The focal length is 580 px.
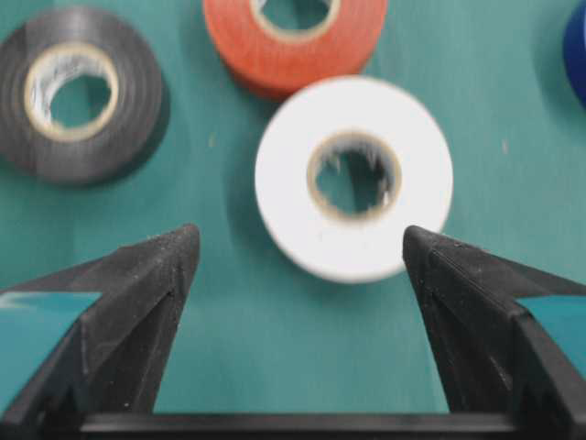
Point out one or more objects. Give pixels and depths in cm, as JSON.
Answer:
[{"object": "white roll", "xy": [354, 178], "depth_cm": 24.1}]

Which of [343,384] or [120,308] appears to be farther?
[343,384]

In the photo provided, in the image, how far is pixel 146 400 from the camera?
129 millimetres

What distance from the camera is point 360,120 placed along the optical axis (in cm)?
22.5

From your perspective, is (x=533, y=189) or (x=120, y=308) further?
(x=533, y=189)

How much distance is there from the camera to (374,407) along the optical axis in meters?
0.23

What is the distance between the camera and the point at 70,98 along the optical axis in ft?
0.81

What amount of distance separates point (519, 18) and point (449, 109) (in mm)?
54

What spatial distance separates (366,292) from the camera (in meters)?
0.23

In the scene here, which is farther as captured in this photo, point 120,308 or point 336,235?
point 336,235

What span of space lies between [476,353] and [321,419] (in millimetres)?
58

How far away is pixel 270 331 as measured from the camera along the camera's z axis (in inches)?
9.06

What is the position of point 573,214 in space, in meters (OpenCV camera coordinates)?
(0.119, -0.001, 0.240)

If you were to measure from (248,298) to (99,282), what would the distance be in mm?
137

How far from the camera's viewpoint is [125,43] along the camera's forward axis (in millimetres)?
230

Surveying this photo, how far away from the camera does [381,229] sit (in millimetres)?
218

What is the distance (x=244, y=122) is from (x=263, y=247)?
0.175 ft

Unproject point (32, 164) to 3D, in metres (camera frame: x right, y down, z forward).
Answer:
(-0.096, -0.020, 0.222)
